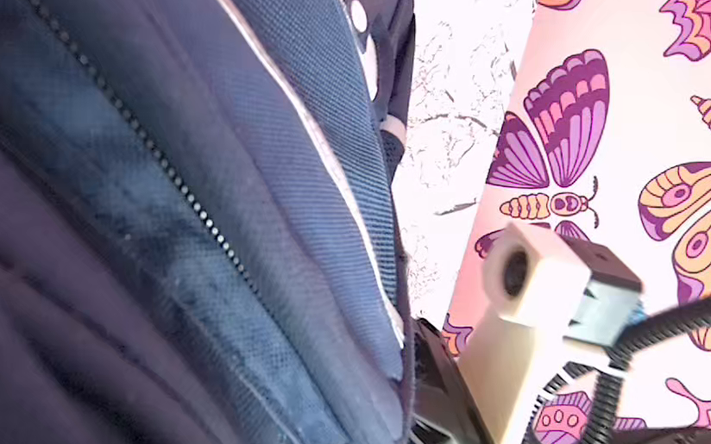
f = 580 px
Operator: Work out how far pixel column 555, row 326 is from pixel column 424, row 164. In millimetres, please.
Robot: 341 mm
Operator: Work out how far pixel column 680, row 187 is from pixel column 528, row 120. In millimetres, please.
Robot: 167 mm
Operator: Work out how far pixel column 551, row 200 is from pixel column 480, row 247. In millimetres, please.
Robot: 94 mm
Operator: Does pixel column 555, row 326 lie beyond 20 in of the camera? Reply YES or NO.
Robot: NO
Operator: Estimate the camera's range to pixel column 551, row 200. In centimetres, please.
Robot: 72.5 cm
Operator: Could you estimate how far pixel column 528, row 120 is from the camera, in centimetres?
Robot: 74.9 cm
